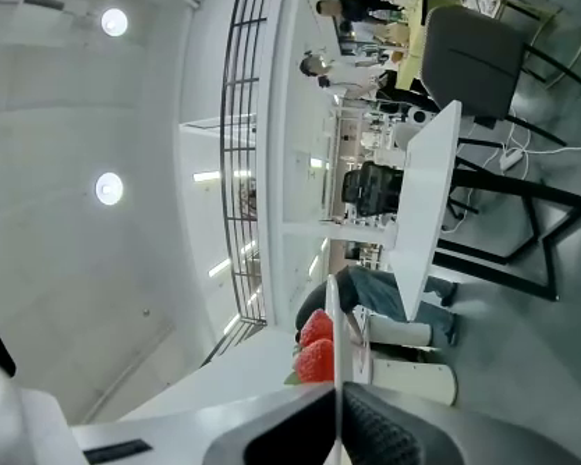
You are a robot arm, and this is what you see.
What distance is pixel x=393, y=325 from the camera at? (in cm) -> About 187.6 cm
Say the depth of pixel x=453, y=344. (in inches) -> About 49.4 in
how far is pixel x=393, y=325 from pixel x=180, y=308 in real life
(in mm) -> About 5782 mm
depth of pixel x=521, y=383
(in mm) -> About 464 mm
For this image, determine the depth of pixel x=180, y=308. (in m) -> About 5.623 m
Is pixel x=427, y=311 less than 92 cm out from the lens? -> No
